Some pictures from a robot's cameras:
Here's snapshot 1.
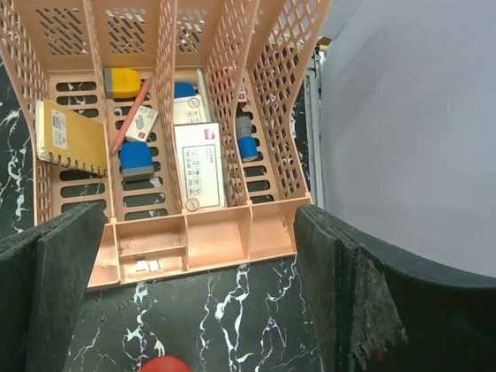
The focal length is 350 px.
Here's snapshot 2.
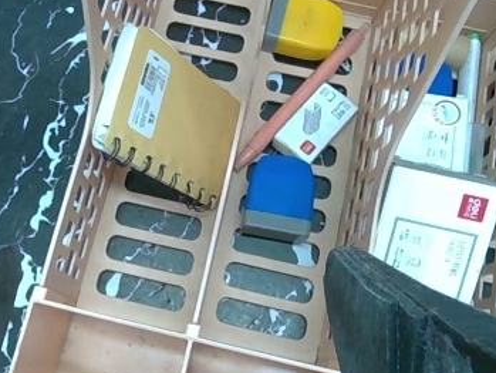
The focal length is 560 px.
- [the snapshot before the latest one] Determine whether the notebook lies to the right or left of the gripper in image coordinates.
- Left.
